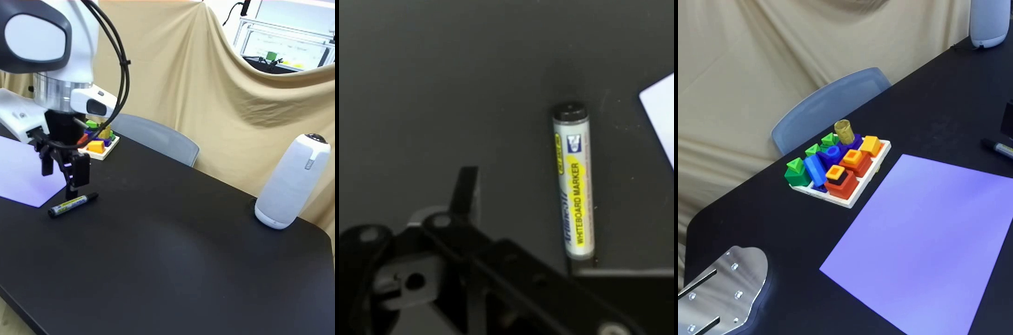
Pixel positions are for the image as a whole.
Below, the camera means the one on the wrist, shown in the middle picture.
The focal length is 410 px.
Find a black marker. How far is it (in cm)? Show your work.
Position in the image: (574, 184)
Endpoints: (559, 183), (591, 180)
Apparent size = √((591 − 559)² + (183 − 180)²) = 32 px
Actual size ≈ 1.8 cm
Distance = focal length × actual size ÷ apparent size = 410 × 1.8 ÷ 32 = 23.1 cm
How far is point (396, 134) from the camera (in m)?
0.227
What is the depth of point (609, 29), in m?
0.211
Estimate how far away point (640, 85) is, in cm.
22.3
